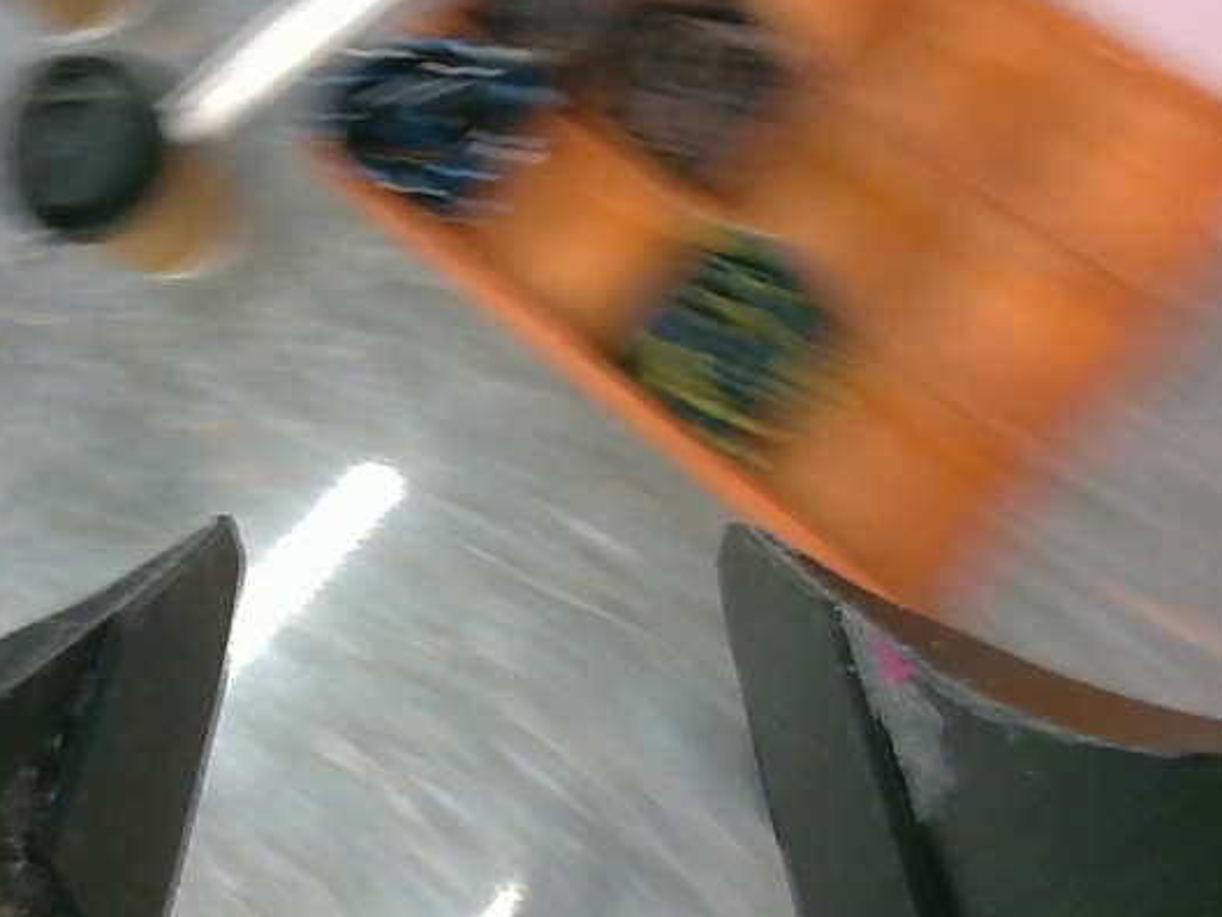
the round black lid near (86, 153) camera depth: 15.5 in.
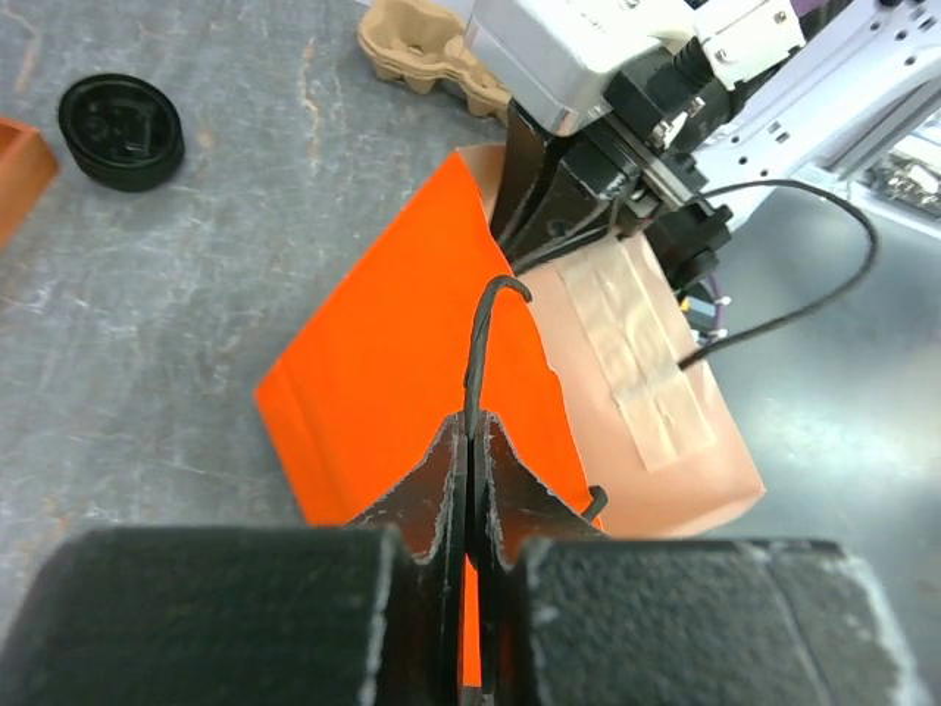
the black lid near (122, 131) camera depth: 19.3 in.
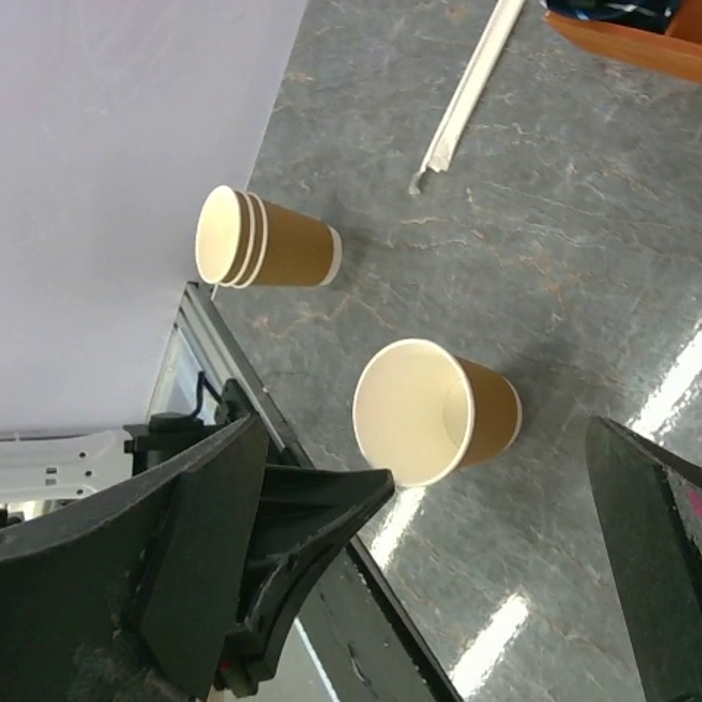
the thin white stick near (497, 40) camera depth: 17.1 in.
